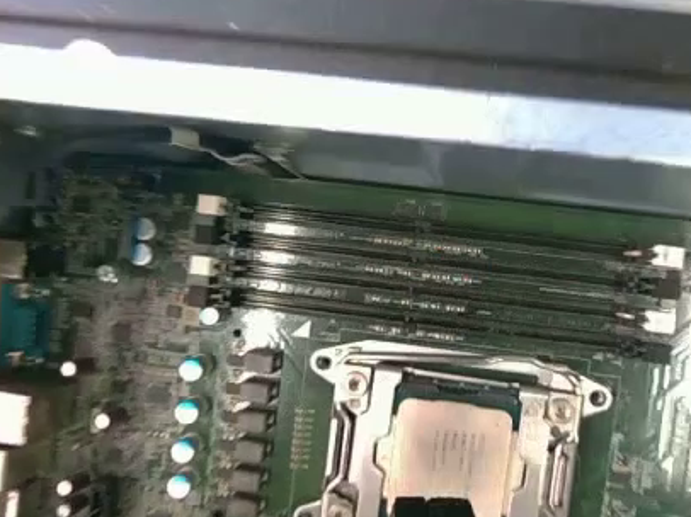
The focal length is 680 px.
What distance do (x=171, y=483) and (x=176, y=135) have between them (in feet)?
0.396

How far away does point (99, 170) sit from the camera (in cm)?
25.2

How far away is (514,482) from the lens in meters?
0.223

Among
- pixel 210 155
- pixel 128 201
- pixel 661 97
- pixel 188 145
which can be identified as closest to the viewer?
pixel 661 97

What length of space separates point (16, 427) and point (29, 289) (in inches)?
2.06

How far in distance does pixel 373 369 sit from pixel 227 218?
2.84 inches

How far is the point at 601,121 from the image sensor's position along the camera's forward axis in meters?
0.081

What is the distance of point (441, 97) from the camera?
8.3cm

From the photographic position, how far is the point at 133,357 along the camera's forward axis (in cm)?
25.0

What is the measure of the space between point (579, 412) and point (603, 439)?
0.047 ft

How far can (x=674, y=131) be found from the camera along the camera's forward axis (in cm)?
7.9

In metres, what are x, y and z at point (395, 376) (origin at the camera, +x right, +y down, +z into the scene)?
(0.017, 0.040, 0.230)

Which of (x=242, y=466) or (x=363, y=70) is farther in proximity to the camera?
(x=242, y=466)

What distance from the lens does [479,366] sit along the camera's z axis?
0.752ft

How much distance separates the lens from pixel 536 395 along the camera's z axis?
0.222 metres

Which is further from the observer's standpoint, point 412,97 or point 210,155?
point 210,155

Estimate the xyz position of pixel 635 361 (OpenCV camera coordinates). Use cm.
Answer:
(9.9, 3.5, 22.3)

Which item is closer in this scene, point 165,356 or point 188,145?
point 188,145

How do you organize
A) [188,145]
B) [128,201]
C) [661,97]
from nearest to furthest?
[661,97], [188,145], [128,201]

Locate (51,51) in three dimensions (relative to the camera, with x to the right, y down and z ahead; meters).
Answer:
(-0.039, -0.027, 0.091)

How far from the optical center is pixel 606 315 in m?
0.222

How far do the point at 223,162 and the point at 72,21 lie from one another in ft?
0.485

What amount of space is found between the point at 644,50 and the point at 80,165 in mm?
218
